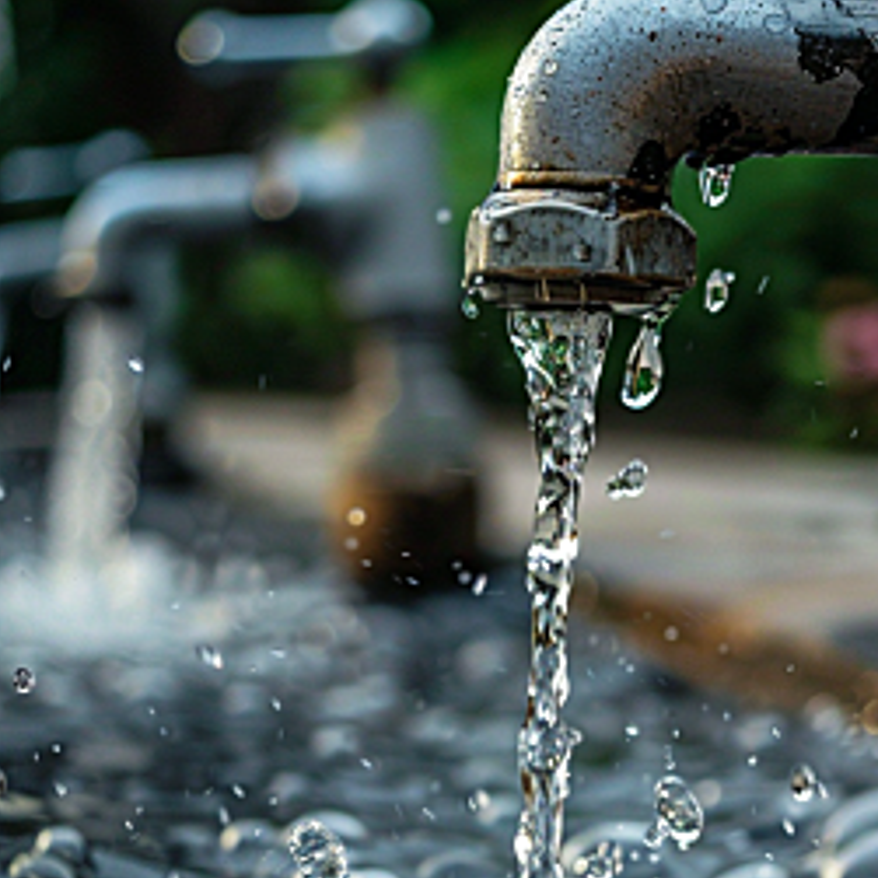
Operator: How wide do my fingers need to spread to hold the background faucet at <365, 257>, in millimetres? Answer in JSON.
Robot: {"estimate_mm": 112}
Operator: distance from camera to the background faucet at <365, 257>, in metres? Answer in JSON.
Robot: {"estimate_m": 0.786}
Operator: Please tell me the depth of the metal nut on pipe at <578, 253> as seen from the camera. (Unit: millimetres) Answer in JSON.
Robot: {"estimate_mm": 391}
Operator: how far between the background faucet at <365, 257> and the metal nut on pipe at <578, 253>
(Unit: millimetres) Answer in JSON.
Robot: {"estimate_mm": 403}
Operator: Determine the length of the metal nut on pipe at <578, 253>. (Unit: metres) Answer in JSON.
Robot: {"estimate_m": 0.033}
